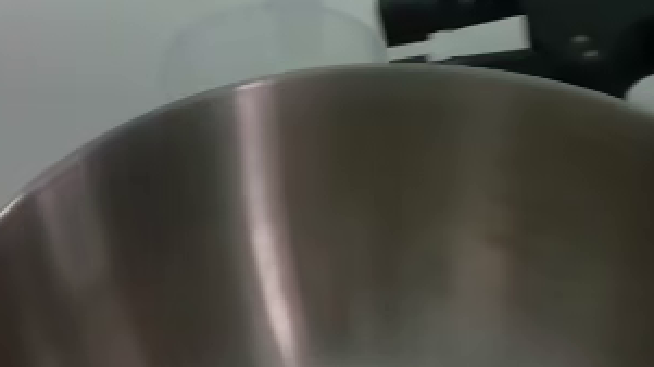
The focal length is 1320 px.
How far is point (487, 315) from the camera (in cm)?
39.6
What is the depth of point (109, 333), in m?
0.365
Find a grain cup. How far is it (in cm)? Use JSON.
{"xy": [268, 42], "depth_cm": 56.5}
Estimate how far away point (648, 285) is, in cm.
37.1
